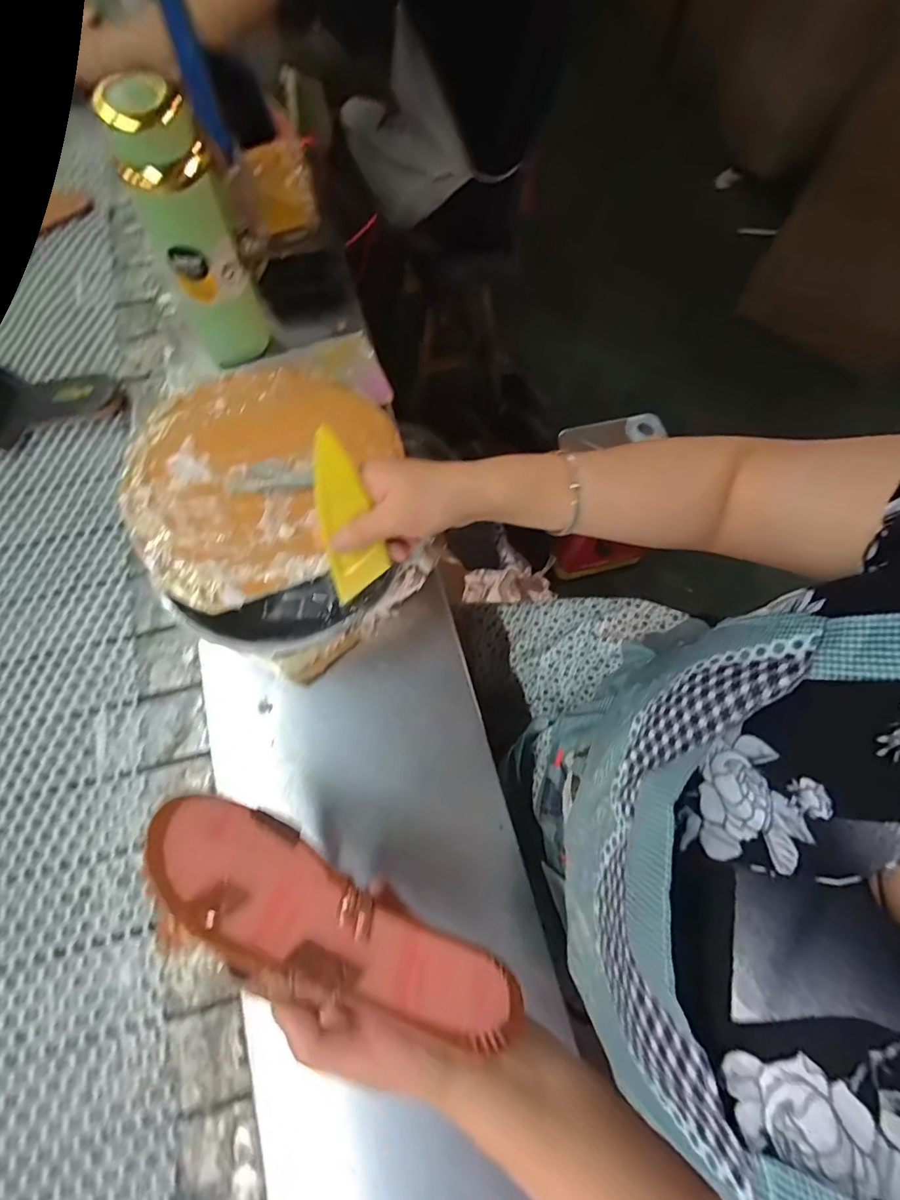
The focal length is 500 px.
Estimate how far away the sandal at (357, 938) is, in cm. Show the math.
Edges: (148, 823), (499, 1048)
Actual size ≈ 25.5 cm
Size in pixels = √((499 − 148)² + (1048 − 823)²) = 417 px
Distance = focal length × actual size / size in pixels = 500 × 25.5 / 417 = 30.6 cm
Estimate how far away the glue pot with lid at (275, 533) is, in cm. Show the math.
Edges: (137, 555), (433, 555)
Actual size ≈ 28.0 cm
Size in pixels = 433 − 137 = 296 px
Distance = focal length × actual size / size in pixels = 500 × 28.0 / 296 = 47.3 cm
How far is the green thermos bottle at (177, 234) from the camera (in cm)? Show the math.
Edges: (122, 75), (254, 361)
Actual size ≈ 31.6 cm
Size in pixels = √((254 − 122)² + (361 − 75)²) = 315 px
Distance = focal length × actual size / size in pixels = 500 × 31.6 / 315 = 50.2 cm
